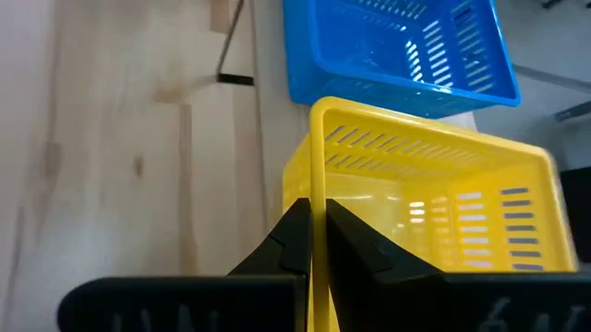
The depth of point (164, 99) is 31.1 cm.
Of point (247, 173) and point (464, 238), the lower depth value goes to point (464, 238).
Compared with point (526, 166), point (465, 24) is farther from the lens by 6.6 cm.
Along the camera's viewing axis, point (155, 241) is 27.3 cm out.
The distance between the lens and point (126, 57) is 30.7 cm.
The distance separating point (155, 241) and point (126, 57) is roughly 18.8 cm.
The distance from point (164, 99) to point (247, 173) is 11.4 cm.
